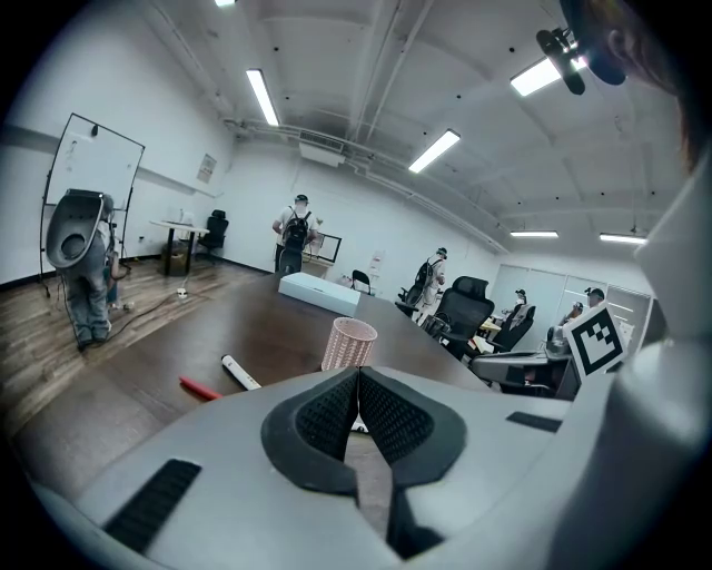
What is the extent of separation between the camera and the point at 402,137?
2690 millimetres

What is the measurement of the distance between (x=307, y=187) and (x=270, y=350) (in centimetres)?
415.2

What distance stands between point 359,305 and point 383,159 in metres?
3.719

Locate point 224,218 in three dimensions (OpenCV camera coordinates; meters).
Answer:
(-3.218, -1.595, 3.260)

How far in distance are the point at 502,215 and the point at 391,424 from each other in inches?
237.93

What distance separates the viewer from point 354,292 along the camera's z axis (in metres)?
0.804

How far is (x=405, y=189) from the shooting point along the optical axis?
341.0 cm

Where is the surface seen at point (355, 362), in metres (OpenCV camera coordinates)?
(-0.004, 0.135, 0.277)

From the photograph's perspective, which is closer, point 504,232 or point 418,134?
point 418,134

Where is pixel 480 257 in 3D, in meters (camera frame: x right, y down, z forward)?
(3.780, -0.845, 4.510)

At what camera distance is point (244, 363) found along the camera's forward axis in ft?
0.788

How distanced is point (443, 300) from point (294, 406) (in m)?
1.637

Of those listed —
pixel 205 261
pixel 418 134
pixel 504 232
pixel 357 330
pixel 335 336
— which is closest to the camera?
pixel 335 336

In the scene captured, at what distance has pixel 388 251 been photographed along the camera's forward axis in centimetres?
405.3

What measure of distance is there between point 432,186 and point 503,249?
301.0 centimetres

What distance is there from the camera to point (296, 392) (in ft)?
0.238

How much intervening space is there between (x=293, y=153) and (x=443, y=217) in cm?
421.3

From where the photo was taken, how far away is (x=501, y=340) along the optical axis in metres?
1.700

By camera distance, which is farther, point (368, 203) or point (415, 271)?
point (415, 271)

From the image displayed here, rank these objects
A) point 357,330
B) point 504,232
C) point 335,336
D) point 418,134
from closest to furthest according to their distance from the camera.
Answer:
point 335,336
point 357,330
point 418,134
point 504,232

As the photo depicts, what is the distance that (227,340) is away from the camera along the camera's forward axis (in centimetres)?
27.4

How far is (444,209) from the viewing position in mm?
3605

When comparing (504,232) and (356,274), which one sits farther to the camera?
(504,232)
